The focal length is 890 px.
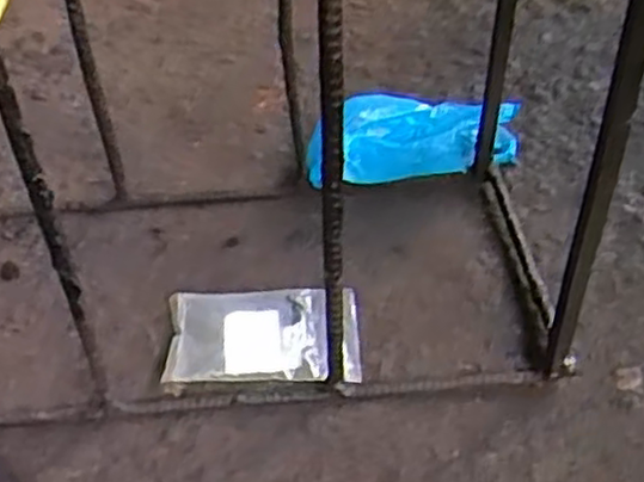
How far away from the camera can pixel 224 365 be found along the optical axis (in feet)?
2.25

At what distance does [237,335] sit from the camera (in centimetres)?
72.2

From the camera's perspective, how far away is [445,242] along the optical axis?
80.7 centimetres

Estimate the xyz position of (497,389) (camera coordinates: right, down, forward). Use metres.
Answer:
(0.136, 0.115, 0.687)

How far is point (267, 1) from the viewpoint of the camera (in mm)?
1122

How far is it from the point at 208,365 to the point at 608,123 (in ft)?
1.14

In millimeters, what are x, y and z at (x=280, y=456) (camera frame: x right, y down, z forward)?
(-31, 158, 650)

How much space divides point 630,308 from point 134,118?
1.779ft

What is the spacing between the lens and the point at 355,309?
0.75 metres

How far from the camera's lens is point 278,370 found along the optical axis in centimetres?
70.0

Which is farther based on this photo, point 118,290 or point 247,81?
point 247,81

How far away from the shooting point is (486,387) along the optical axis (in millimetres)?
689

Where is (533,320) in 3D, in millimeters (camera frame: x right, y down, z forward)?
(175, 66, 735)

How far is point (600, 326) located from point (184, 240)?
1.233 feet

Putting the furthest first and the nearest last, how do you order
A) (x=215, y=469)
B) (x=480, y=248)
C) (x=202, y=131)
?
(x=202, y=131) > (x=480, y=248) > (x=215, y=469)

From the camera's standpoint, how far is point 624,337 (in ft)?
2.37

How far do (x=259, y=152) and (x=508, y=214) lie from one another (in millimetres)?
256

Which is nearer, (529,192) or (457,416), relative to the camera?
(457,416)

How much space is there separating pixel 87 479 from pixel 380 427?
215 millimetres

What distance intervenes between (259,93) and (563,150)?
0.34 metres

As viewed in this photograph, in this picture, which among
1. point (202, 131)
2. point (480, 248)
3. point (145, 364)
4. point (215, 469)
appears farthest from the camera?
point (202, 131)

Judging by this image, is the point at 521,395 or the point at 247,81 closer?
the point at 521,395

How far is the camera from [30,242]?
2.694ft
